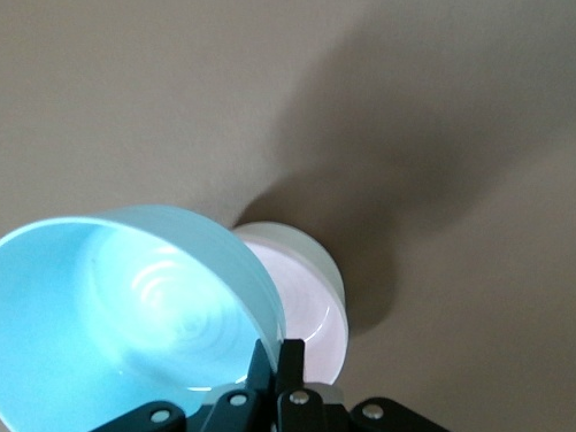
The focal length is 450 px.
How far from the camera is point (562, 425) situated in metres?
0.290

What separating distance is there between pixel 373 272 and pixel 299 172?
0.264 feet

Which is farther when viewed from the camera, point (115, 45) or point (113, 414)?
point (115, 45)

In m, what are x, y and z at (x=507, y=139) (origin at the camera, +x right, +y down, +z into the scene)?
(0.120, -0.042, 0.236)

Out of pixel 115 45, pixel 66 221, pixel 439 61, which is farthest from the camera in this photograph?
pixel 115 45

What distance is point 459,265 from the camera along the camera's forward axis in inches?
10.70

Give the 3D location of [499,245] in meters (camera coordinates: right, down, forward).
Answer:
(0.126, 0.018, 0.259)

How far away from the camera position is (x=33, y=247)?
0.566 ft

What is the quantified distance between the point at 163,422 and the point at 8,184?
0.996 feet

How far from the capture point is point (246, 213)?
0.977 ft

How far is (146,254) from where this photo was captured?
0.602ft

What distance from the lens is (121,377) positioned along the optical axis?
0.198m

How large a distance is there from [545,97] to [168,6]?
219 millimetres

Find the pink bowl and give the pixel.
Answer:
[316,314]

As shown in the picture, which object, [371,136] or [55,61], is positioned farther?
[55,61]

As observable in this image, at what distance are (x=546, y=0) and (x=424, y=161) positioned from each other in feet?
0.325

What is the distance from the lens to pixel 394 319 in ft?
0.974

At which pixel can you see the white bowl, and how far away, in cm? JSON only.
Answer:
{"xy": [284, 240], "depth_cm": 25.5}

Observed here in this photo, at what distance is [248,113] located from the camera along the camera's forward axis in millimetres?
274
